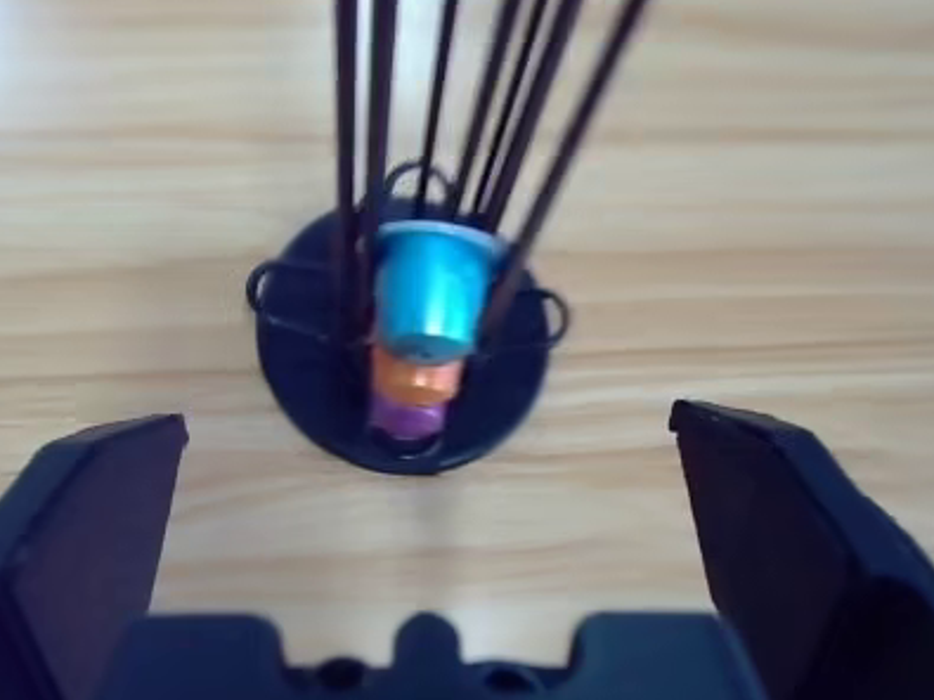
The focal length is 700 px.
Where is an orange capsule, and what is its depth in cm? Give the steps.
Location: (407, 384)
Edge pixels: (372, 371), (458, 388)
Size in the image = √((458 - 372)² + (388 - 371)²) = 88 px
Real size ≈ 2.5 cm
Depth = focal length × real size / size in the image = 700 × 2.5 / 88 = 19.9 cm
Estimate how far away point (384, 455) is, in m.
0.250
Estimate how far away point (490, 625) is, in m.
0.248
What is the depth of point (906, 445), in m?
0.287
